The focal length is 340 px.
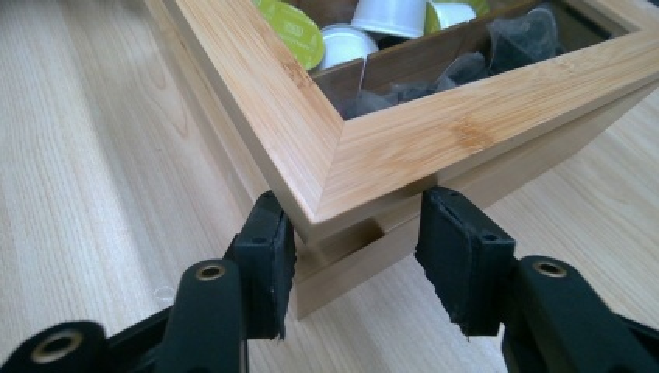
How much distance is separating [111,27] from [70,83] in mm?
64

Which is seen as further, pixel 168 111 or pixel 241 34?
pixel 168 111

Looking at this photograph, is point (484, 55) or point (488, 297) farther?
point (484, 55)

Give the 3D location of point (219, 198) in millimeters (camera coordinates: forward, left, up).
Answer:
(200, 65, -7)

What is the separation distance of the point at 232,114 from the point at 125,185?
142 millimetres

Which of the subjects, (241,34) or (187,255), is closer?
(241,34)

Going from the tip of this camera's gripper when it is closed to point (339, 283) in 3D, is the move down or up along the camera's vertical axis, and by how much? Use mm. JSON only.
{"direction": "down", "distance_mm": 37}

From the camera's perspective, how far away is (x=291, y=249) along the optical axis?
0.088m

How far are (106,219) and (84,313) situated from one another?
0.050m

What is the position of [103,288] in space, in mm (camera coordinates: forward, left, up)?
(171, 115, -52)

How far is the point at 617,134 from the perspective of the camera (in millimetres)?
254

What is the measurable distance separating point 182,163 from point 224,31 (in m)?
0.125

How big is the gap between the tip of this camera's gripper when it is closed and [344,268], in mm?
26

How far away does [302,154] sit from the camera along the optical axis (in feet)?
0.276

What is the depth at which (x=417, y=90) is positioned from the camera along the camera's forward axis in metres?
0.181

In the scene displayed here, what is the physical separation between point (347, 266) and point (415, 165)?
0.173 feet

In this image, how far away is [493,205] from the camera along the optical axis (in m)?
0.214

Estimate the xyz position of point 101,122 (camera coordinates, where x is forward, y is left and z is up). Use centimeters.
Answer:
(22.2, 15.0, 4.3)

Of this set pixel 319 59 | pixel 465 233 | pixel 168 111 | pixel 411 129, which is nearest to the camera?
pixel 465 233

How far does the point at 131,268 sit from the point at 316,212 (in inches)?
5.79

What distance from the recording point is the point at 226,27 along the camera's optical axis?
0.352 feet

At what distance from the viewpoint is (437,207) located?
3.36 inches

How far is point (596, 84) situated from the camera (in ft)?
0.441

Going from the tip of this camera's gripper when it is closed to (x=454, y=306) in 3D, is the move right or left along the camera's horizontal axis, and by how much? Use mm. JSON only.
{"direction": "right", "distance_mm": 21}

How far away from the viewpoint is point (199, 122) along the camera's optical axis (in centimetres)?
22.8

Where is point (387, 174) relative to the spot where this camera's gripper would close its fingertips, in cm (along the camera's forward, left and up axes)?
(-2.8, -0.6, 0.9)

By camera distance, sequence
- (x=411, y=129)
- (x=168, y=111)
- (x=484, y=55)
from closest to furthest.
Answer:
(x=411, y=129)
(x=484, y=55)
(x=168, y=111)
